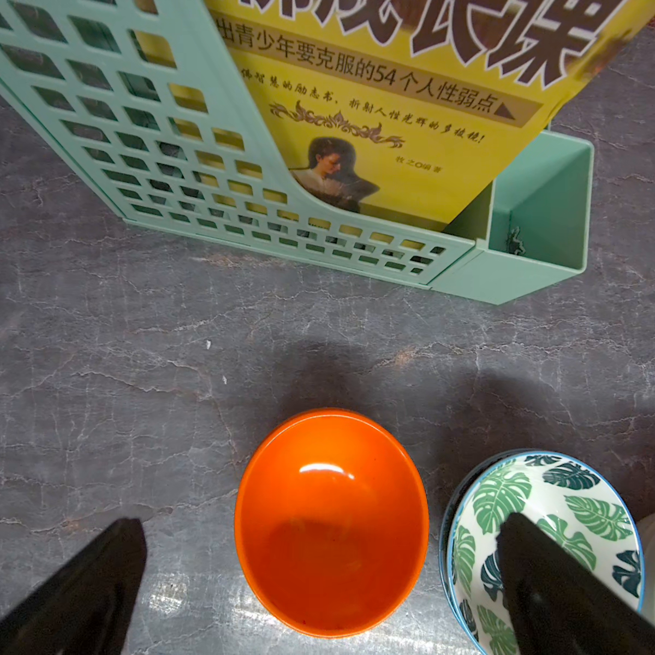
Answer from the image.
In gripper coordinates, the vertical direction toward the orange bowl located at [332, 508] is down.
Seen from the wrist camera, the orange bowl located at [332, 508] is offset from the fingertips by 0.9 centimetres to the right.
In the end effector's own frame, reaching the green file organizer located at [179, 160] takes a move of 7.6 centimetres to the left, 7.3 centimetres up and 15.3 centimetres forward.
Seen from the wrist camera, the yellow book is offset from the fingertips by 3.4 centimetres to the right.
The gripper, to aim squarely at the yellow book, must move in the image up.
